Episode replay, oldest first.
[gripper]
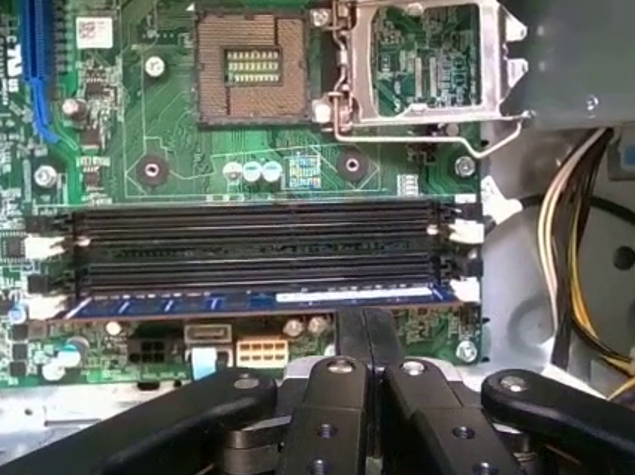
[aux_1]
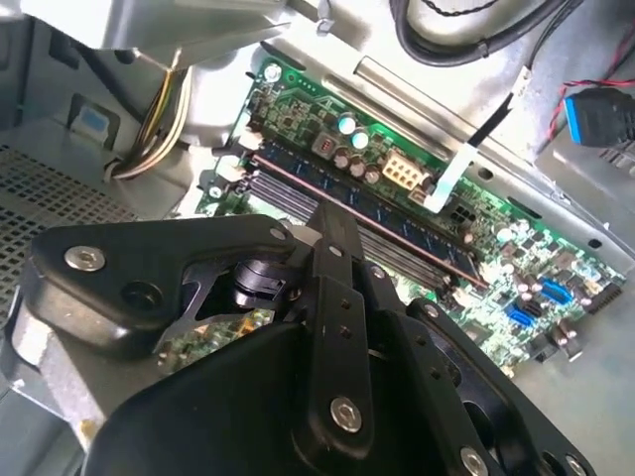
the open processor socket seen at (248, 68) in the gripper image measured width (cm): 4
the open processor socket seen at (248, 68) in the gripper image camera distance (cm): 22
